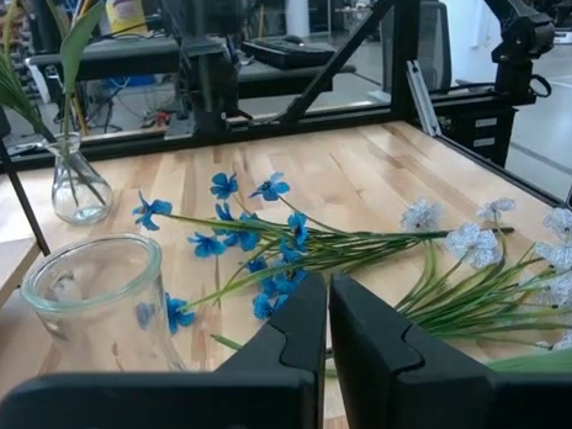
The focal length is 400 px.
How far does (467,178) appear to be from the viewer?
0.568m

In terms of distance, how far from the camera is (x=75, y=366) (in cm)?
15.0

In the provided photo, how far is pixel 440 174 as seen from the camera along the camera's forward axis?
583mm

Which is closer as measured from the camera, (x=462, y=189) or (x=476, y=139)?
(x=462, y=189)

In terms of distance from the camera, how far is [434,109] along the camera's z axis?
80.3cm

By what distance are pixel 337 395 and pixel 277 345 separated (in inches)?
7.76

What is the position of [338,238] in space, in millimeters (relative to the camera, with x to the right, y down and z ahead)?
(51, 24, 390)

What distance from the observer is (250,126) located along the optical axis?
79.6 cm

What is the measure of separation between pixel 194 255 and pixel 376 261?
192 mm

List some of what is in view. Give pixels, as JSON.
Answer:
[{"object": "empty glass", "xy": [96, 290]}]

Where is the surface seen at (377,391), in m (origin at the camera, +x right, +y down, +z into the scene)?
(0.015, 0.029, 0.064)

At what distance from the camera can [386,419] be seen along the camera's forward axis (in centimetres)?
6.0

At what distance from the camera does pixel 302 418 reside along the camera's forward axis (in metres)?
0.036

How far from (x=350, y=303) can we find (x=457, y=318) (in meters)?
0.247

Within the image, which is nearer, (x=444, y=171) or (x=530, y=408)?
(x=530, y=408)

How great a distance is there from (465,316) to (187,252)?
283 millimetres

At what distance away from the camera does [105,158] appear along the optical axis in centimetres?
75.4

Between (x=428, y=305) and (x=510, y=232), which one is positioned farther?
(x=510, y=232)
